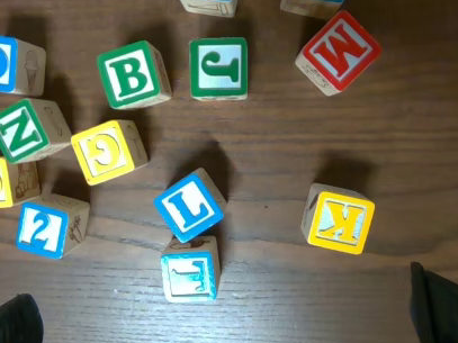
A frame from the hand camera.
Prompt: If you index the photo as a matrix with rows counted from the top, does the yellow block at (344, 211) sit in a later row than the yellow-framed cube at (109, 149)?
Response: Yes

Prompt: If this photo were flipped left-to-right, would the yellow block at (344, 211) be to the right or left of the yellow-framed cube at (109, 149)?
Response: Left

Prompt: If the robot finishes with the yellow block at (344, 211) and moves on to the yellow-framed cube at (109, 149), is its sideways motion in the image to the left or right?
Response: Left

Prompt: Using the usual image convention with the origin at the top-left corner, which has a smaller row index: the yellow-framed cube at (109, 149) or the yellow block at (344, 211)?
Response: The yellow-framed cube

